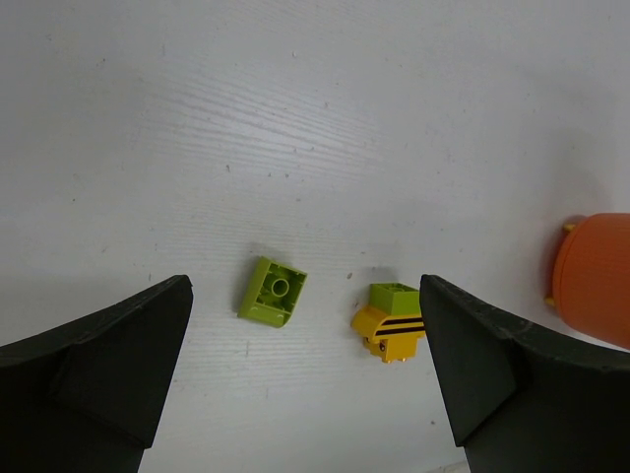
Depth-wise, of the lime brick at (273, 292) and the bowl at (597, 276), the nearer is the lime brick.
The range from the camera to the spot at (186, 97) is 24cm.
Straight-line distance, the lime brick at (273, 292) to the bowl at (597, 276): 34cm.
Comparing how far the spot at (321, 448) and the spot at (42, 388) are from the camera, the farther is the spot at (321, 448).
